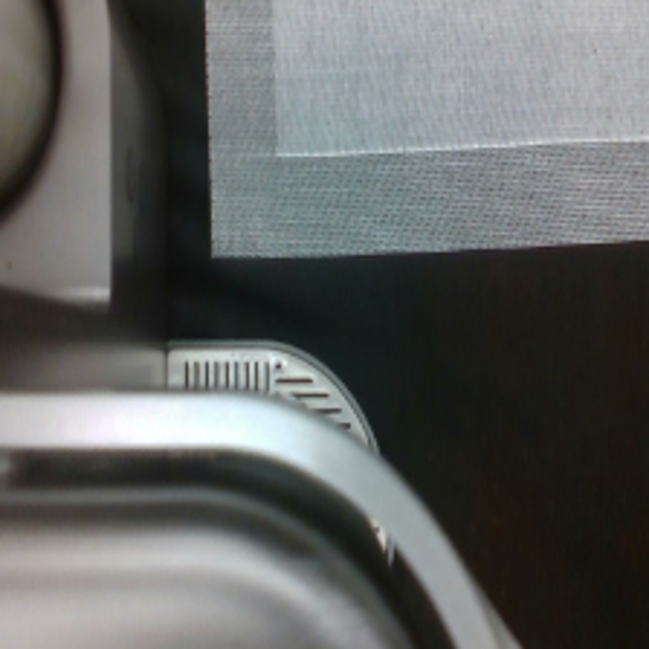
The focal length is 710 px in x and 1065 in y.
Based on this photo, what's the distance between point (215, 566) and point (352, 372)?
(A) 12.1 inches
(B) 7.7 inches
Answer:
(A) 12.1 inches
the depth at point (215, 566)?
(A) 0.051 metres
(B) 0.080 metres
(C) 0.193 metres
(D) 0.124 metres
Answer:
(D) 0.124 metres
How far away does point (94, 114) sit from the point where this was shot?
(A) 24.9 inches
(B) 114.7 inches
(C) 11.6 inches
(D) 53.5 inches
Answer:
(C) 11.6 inches
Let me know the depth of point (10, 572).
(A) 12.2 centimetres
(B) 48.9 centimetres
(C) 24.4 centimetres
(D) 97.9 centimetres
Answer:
(A) 12.2 centimetres
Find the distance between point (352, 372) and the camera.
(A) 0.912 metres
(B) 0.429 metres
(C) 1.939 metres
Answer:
(B) 0.429 metres
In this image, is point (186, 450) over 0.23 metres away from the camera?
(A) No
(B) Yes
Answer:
(A) No
